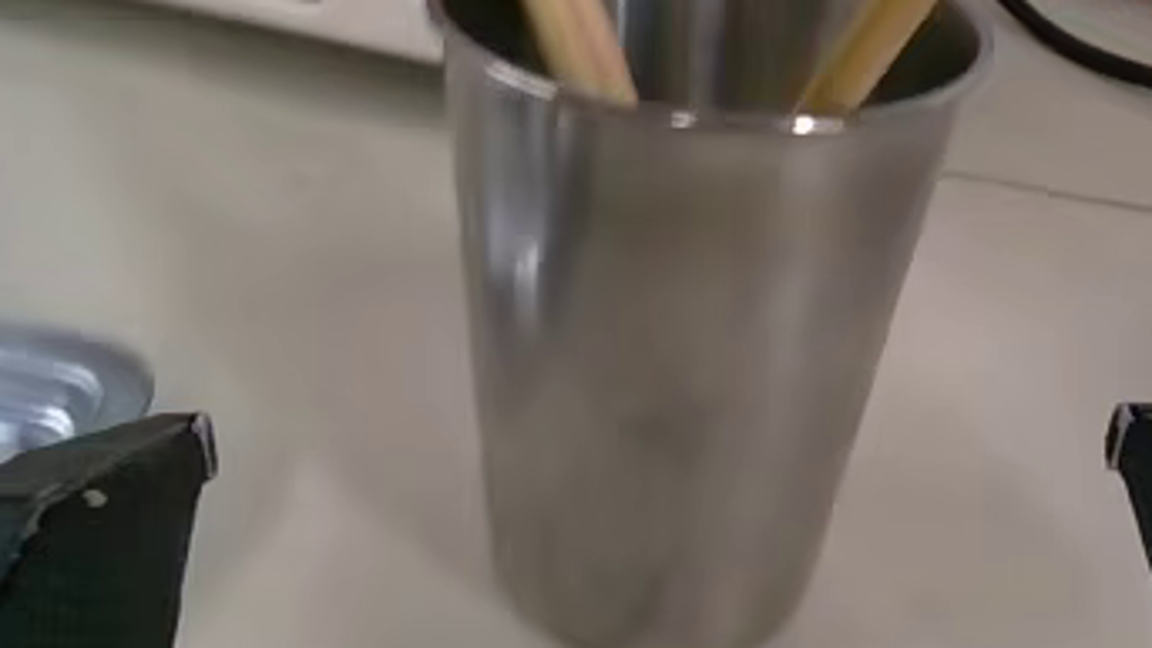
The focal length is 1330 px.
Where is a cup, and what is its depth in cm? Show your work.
Pixel: (686, 300)
Edges: (457, 212), (880, 355)
Size in pixels = √((880 - 457)² + (355 - 212)²) = 447 px
True size ≈ 5.7 cm
Distance = focal length · true size / size in pixels = 1330 · 5.7 / 447 = 17.0 cm
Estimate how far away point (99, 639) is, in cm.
7.8
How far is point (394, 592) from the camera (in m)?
0.20
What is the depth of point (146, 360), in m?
0.25
